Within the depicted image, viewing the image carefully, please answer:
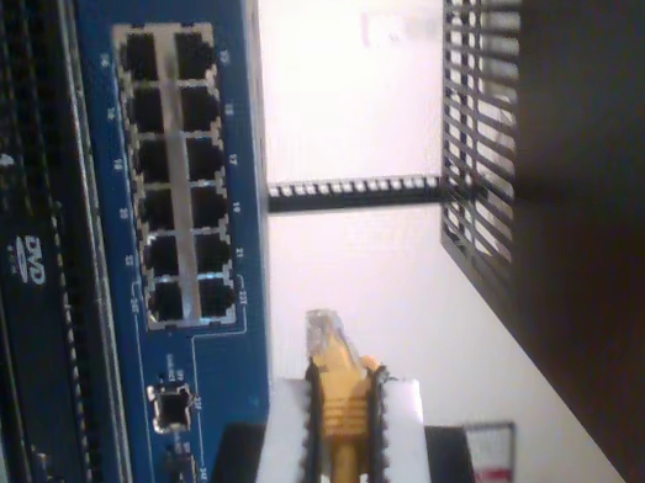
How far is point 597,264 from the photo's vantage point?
1.112ft

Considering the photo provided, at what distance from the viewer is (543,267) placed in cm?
41.0

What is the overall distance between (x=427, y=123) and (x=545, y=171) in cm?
216.6

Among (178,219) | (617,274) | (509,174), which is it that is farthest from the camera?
(509,174)

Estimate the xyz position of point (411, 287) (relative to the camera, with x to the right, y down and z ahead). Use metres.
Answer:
(0.338, 0.176, 2.847)

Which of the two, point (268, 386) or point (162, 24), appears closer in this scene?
point (162, 24)

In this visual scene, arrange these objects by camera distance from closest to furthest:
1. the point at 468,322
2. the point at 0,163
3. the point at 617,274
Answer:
1. the point at 0,163
2. the point at 617,274
3. the point at 468,322

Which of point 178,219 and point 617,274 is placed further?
point 617,274

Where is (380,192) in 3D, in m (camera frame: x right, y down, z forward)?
(0.073, -0.062, 0.948)

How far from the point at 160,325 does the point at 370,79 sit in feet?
8.13

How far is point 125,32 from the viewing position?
0.20m

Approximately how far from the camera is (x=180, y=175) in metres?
0.21

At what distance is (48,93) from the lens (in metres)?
0.19

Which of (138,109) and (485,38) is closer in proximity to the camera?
(138,109)

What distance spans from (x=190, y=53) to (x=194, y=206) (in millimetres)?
42

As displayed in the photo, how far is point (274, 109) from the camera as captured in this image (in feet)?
8.51

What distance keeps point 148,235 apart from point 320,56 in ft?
8.70

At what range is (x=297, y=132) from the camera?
2.50 metres

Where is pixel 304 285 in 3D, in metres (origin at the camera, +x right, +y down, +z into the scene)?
(-0.067, 0.159, 2.734)

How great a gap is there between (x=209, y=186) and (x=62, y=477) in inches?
3.71

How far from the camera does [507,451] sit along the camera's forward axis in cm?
448.0

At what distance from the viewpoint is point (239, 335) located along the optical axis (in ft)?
0.75

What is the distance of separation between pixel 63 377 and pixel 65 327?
1.5 cm
